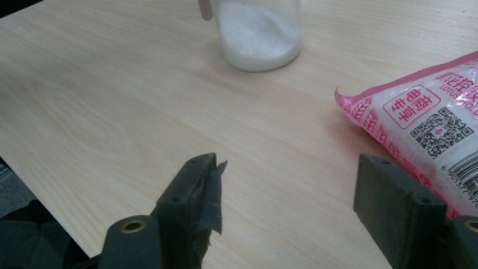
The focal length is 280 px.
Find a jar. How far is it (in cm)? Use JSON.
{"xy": [260, 31], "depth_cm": 23.0}
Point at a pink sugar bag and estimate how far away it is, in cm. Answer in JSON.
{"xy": [447, 117], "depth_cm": 13.9}
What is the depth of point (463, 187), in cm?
12.5
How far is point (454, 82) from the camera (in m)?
0.148
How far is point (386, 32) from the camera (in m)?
0.279
